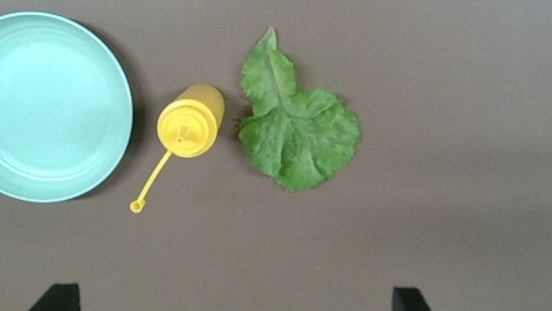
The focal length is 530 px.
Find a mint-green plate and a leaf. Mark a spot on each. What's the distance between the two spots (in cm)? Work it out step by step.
Mint-green plate: pixel (36, 103), depth: about 56.1 cm
Leaf: pixel (302, 134), depth: about 55.4 cm
Gap in the image plane: about 28.4 cm
Depth gap = 56.1 - 55.4 = 0.7 cm
Total distance = sqrt(gap in the image plane^2 + depth gap^2) = sqrt(28.4^2 + 0.7^2) = 28.4 cm
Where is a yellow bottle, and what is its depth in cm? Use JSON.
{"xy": [188, 123], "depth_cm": 41.0}
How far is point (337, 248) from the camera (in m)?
0.584
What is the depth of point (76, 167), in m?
0.566
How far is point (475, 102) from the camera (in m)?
0.555
